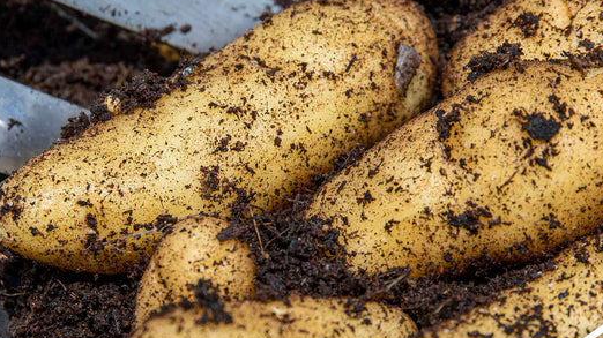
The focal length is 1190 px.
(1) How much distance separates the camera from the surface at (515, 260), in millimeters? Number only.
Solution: 216
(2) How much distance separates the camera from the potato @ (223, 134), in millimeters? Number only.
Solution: 223
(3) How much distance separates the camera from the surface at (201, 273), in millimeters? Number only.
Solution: 205
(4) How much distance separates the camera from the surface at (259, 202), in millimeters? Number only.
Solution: 225
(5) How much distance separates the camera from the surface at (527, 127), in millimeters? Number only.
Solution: 212
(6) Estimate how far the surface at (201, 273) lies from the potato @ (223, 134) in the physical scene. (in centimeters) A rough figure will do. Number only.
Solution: 3
